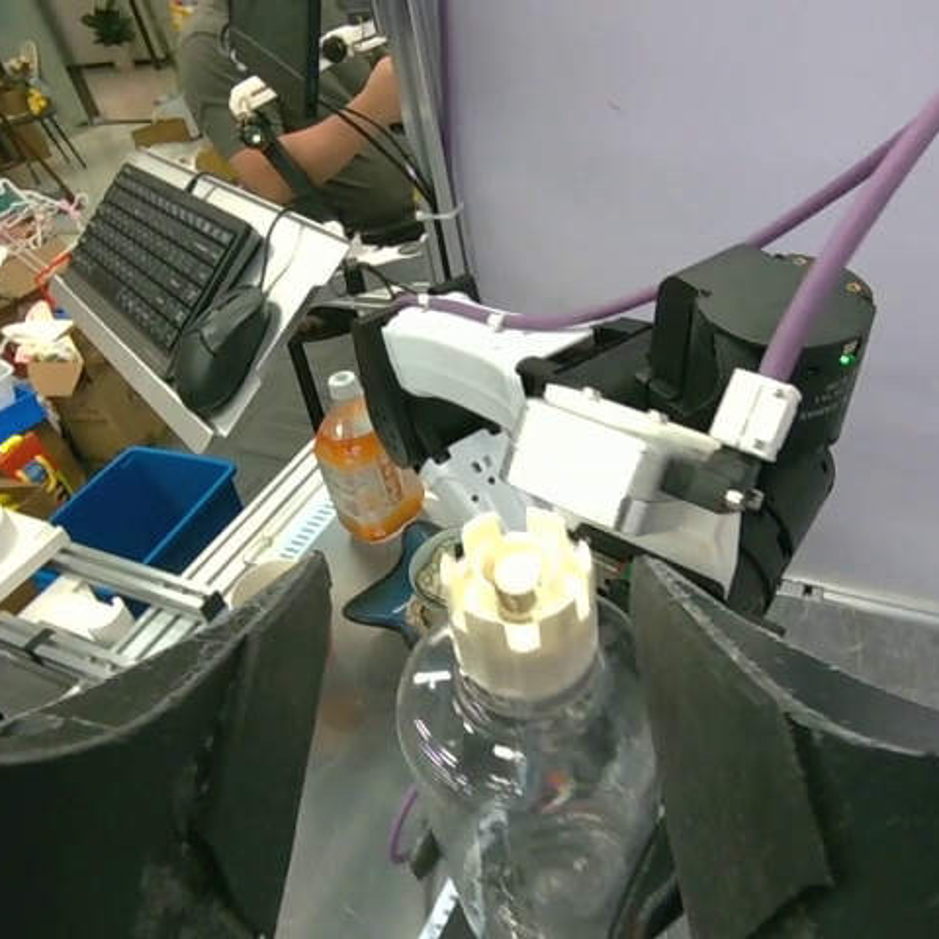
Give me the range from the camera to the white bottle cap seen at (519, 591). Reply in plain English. The depth is 5.8 in.
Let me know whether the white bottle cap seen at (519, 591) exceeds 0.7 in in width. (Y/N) Y
